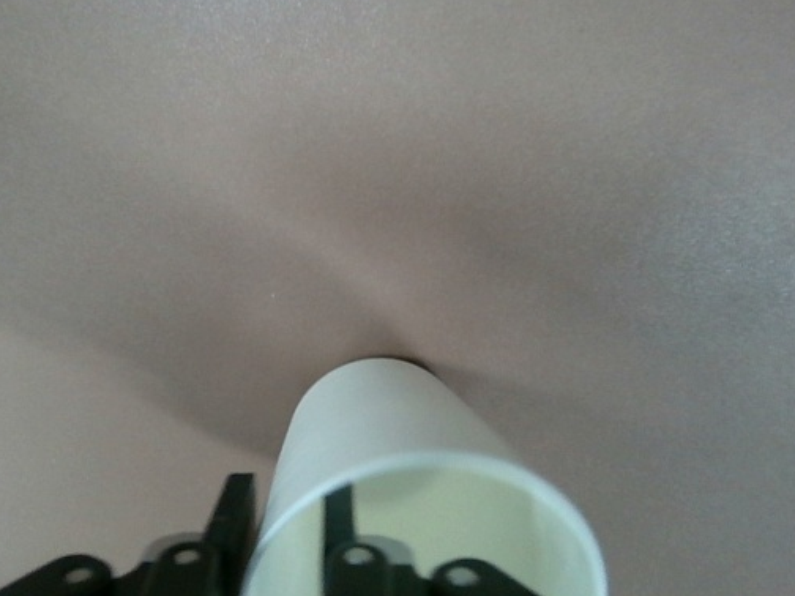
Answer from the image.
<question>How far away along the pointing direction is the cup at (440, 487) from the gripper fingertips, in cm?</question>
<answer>Around 4.3 cm forward.</answer>
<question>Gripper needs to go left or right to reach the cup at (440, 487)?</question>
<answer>Confirmed: right.</answer>
